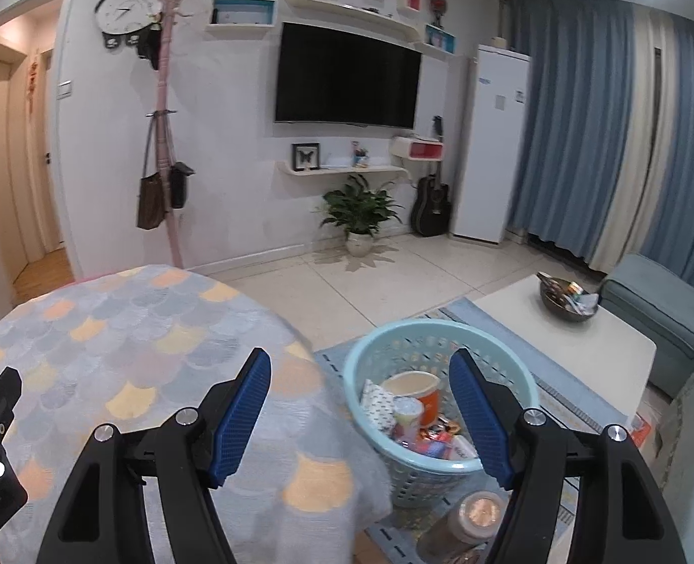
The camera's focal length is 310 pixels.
Point to the dark bowl.
=> (567, 298)
Determine whether pixel (550, 194) is located at a distance greater than 120cm from the camera. True or false?
=> true
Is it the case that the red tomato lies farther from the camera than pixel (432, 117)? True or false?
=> not in frame
Give me the range from the camera to pixel (441, 455). Give it in cm.
=> about 37.6cm
